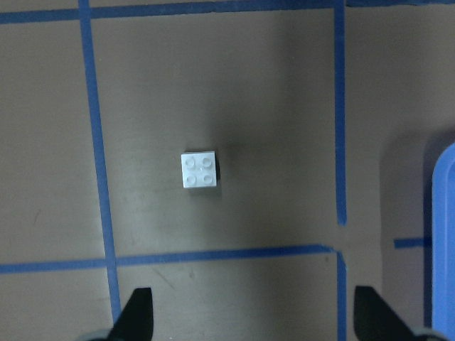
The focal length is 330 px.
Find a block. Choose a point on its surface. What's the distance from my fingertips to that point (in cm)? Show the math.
Where the fingertips would meet: at (254, 290), depth ≈ 16.0 cm
Block: at (197, 165), depth ≈ 31.3 cm
Ahead = object depth − fingertip depth = 31.3 − 16.0 = 15.3 cm
Right of the fingertips ≈ -4.2 cm
Down from the fingertips ≈ -6.4 cm
Total distance = √(ahead² + right² + down²) = √(15.3² + (-4.2)² + (-6.4)²) = 17.1 cm
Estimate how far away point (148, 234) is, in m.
0.340
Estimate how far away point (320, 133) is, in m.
0.329
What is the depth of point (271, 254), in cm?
34.6
